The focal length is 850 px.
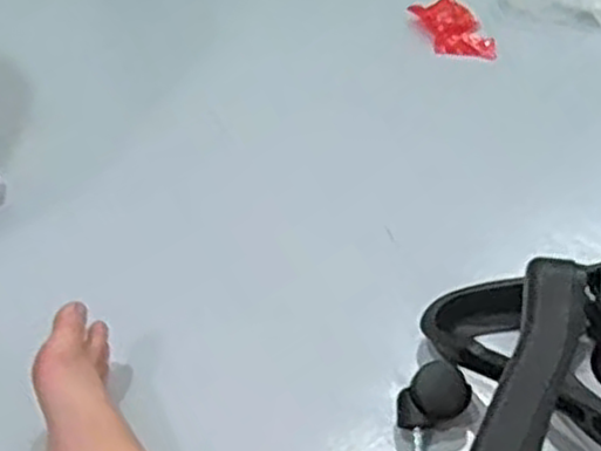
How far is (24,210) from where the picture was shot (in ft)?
3.444

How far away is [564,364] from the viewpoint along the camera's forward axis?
35.0cm

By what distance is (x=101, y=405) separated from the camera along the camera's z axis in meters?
0.661

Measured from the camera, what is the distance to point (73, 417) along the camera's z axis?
2.152ft

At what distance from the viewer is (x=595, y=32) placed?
113.2 cm
